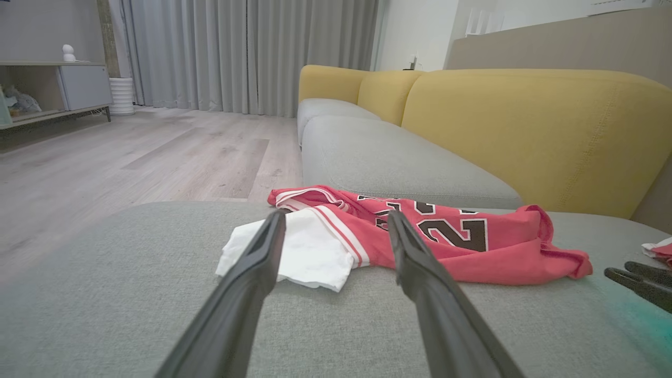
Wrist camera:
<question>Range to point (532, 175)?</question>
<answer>710 mm</answer>
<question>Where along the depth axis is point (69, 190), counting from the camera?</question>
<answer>1078 mm</answer>
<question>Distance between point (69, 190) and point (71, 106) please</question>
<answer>1207 mm</answer>
